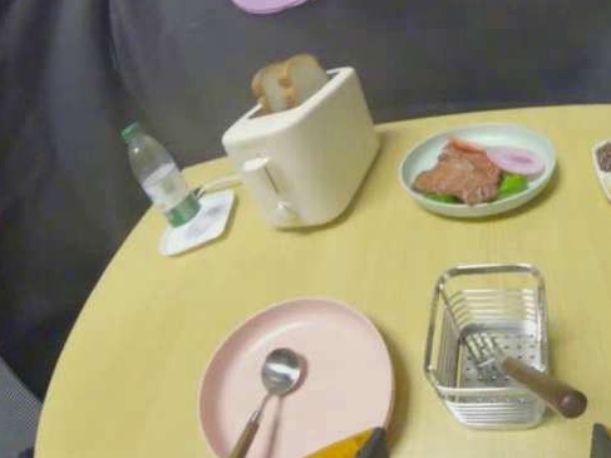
- Compute the depth of the spoon at [264, 409] in camera coordinates.
- 358 millimeters
- Compute the depth of the spot at pixel [395, 367] in camera coordinates.
- 336 millimeters
- Compute the depth of the spot at pixel [289, 0] in camera coordinates.
- 675 millimeters
